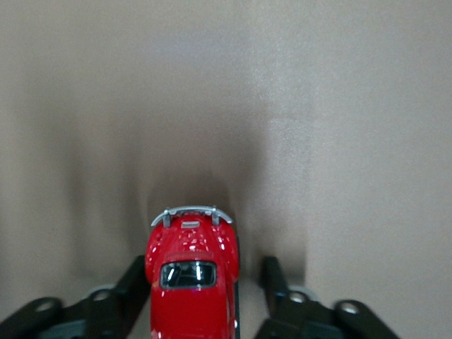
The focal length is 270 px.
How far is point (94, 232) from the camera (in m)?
0.146
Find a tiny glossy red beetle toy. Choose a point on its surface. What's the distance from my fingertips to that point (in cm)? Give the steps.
Where the fingertips would meet: pixel (209, 270), depth ≈ 16.4 cm
Tiny glossy red beetle toy: pixel (191, 282), depth ≈ 11.3 cm
Ahead = object depth - fingertip depth = 11.3 - 16.4 = -5.1 cm
Right of the fingertips ≈ -0.4 cm
Down from the fingertips ≈ -1.3 cm
Distance = √(ahead² + right² + down²) = √((-5.1)² + (-0.4)² + (-1.3)²) = 5.3 cm
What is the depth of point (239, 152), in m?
0.142
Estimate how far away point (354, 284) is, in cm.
15.2
